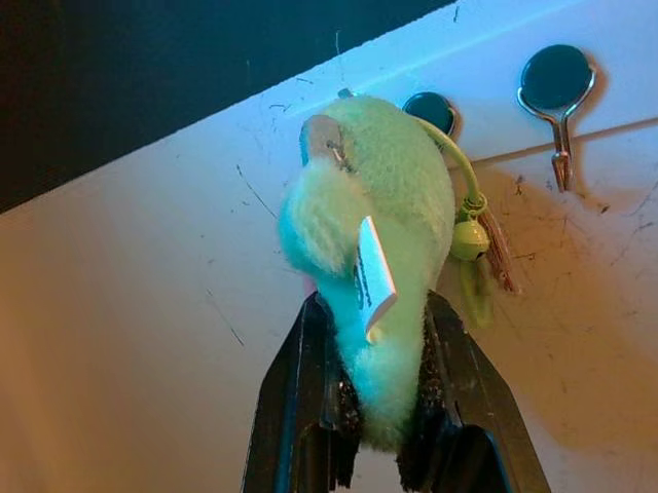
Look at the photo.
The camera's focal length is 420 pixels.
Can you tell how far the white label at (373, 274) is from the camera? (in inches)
2.8 in

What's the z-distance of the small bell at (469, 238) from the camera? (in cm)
14.4 cm

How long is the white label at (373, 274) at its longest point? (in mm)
19 mm

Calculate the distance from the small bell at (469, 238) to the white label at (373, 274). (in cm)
8.4 cm

